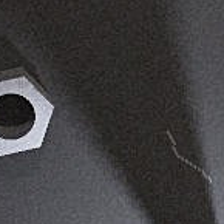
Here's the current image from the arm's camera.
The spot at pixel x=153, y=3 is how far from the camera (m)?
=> About 0.128 m.
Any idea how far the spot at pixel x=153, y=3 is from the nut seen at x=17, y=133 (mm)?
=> About 32 mm.
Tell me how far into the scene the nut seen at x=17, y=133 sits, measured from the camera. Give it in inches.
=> About 5.0 in.
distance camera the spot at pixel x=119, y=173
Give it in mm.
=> About 137 mm.
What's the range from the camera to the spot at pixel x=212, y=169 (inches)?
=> About 5.5 in.
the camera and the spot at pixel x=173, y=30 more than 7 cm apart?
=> Yes.
